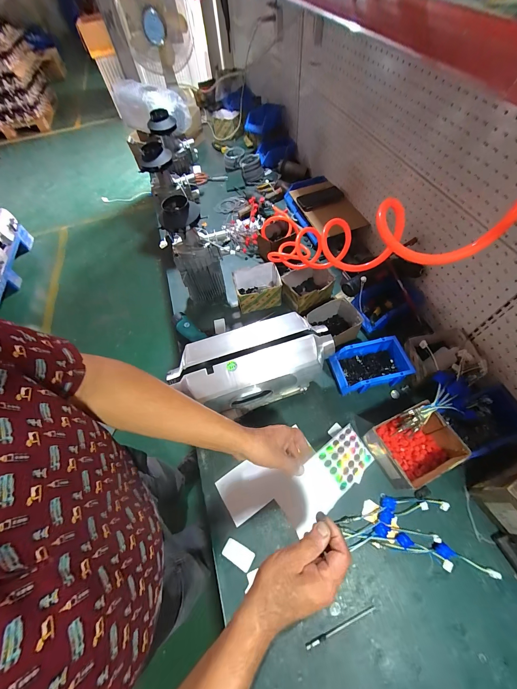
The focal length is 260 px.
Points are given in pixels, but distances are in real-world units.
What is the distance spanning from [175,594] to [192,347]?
1.534 feet

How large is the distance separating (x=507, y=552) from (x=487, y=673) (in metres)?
0.195

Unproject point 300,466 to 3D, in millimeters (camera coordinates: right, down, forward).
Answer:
(74, 216, 463)

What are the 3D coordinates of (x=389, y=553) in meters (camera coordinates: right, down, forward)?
(0.269, 0.432, 0.541)

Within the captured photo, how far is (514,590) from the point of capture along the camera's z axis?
494 millimetres

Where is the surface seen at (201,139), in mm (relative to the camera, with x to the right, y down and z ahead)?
(-316, -1149, 1467)

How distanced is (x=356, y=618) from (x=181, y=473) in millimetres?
871

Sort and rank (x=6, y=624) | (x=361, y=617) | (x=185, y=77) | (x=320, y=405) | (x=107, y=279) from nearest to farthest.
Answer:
(x=6, y=624) < (x=361, y=617) < (x=320, y=405) < (x=185, y=77) < (x=107, y=279)

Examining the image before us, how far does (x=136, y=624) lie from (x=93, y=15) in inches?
106.05

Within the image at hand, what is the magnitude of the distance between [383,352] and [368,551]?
477 millimetres

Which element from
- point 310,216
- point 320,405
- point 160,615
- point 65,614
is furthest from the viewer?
point 310,216

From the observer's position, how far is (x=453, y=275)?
2.208 ft

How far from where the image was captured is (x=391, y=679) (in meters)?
0.460

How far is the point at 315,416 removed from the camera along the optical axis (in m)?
0.699

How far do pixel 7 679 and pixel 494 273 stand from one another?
83.9 centimetres

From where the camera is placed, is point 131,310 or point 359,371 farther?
point 131,310

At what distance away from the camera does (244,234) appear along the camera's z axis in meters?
1.045

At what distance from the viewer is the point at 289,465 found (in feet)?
1.486

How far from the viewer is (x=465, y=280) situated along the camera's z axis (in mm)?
633

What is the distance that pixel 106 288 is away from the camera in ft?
6.393

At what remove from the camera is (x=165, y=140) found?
98.8cm

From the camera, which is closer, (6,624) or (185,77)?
(6,624)

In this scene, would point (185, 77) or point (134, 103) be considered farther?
point (185, 77)
